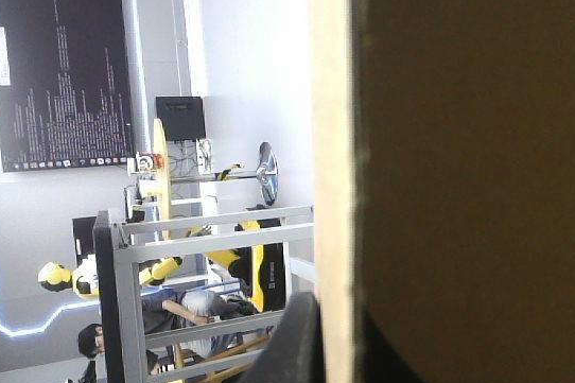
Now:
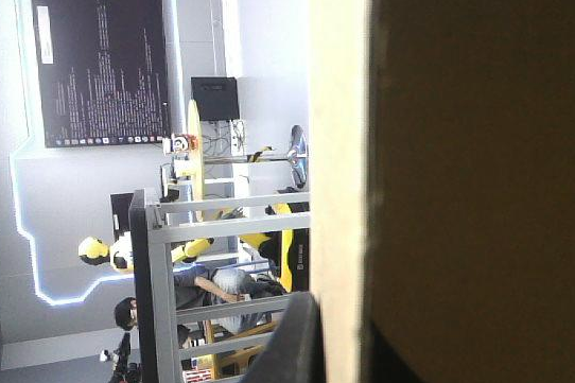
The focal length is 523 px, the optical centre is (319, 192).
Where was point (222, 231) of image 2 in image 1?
[191, 249]
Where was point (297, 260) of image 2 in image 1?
[269, 278]
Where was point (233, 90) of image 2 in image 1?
[199, 109]
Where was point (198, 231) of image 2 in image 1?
[166, 249]
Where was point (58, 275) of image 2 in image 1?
[17, 305]
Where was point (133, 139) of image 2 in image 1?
[95, 161]
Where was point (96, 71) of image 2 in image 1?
[55, 92]
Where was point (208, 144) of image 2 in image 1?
[174, 165]
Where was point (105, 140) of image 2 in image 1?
[66, 163]
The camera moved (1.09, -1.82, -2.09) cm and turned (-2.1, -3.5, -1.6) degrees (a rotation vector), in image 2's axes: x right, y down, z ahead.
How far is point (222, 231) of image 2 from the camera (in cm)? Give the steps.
Match in image 1: (191, 249)
Lens distortion: small
With the camera's turn undone = (191, 249) rotated by (2.1, 3.5, 1.6) degrees = (224, 226)
Disparity in y = 226 − 231 = -5 px, too small to triangulate
Depth by eye ≈ 171.1 cm
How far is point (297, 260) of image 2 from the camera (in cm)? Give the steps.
Match in image 1: (269, 278)
Lens distortion: small
With the camera's turn undone = (269, 278) rotated by (2.1, 3.5, 1.6) degrees = (299, 257)
Disparity in y = 257 − 260 = -3 px, too small to triangulate
Depth by eye ≈ 316.8 cm
